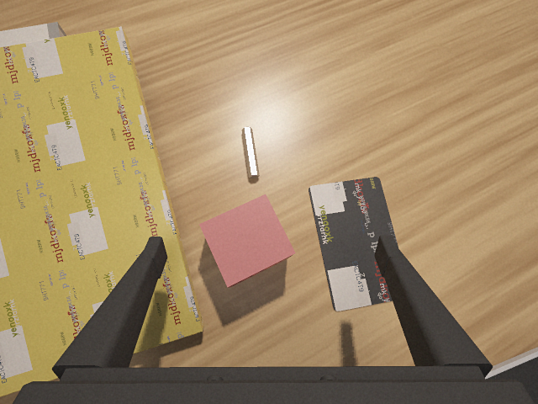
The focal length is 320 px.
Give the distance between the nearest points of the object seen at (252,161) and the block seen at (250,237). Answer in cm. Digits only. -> 2.2
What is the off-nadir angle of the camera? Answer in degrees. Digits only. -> 16
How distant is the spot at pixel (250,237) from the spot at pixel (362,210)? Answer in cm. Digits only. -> 9.0
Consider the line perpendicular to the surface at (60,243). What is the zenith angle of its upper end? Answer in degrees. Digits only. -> 12
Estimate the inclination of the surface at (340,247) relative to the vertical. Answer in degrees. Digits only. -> 90
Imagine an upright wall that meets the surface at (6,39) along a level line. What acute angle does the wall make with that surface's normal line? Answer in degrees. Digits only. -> 0
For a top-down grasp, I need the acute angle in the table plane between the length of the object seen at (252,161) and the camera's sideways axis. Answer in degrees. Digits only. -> 81
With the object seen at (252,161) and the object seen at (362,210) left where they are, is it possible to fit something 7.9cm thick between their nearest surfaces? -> no
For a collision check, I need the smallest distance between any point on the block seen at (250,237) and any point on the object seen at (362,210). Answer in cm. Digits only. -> 2.4
